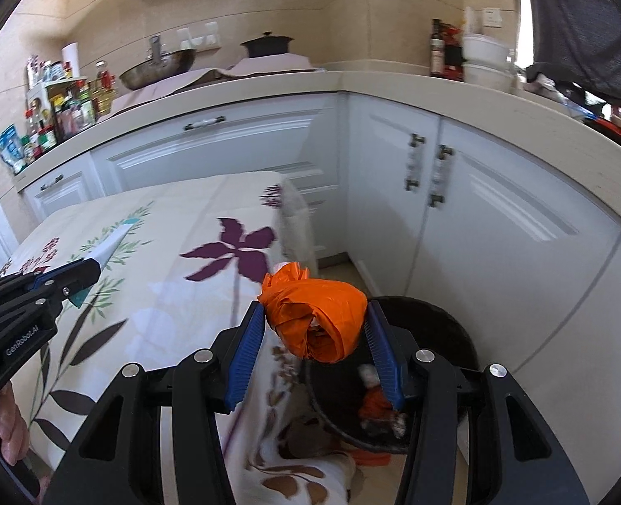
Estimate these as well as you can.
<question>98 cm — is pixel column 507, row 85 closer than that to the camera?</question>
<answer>yes</answer>
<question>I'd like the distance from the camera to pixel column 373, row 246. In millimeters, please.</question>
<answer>782 mm</answer>
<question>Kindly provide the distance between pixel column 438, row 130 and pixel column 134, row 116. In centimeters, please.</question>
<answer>73.6 cm</answer>
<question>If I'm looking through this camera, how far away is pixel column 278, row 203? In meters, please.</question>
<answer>0.365 m</answer>
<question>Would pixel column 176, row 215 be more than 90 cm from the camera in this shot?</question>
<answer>no</answer>
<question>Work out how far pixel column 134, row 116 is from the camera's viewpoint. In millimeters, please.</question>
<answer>499 mm</answer>
